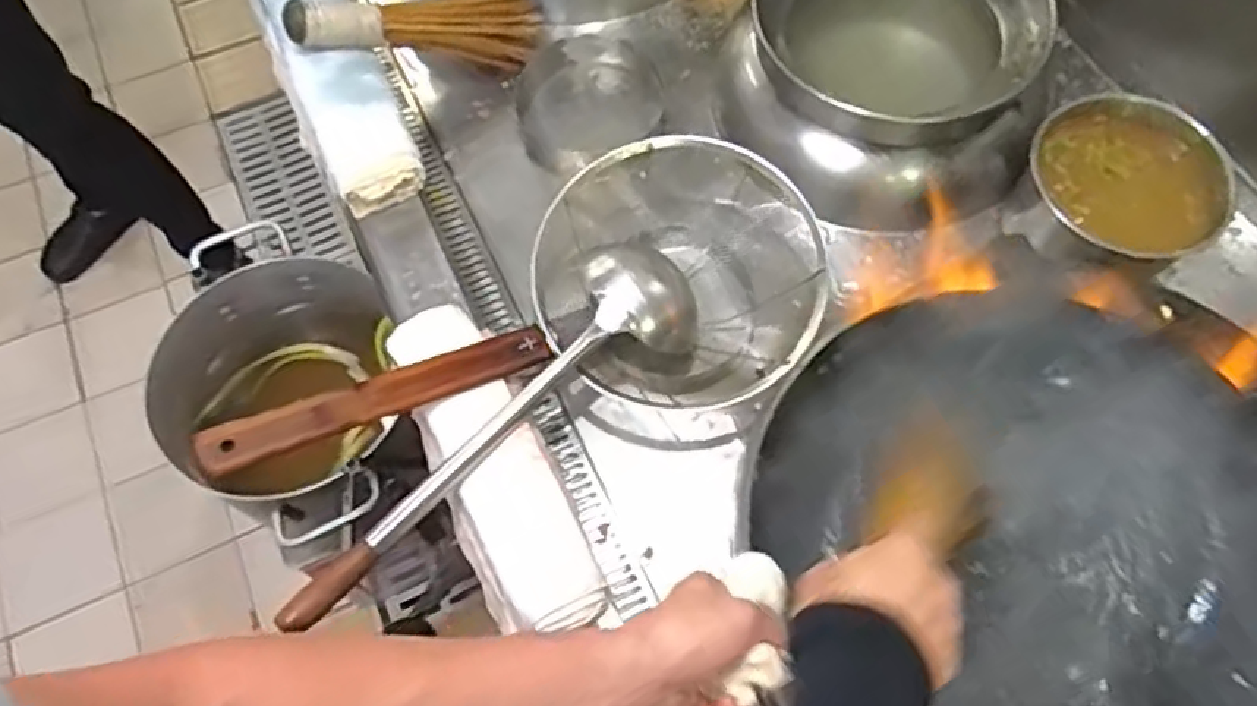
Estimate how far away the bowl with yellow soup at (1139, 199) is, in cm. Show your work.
Endpoints: (1017, 218), (1232, 218)
True span ≈ 22.2 cm
Span in the image = 1232 - 1017 = 215 px
Focal length ≈ 840 px
Distance = focal length · true span / span in the image = 840 · 22.2 / 215 = 86.7 cm
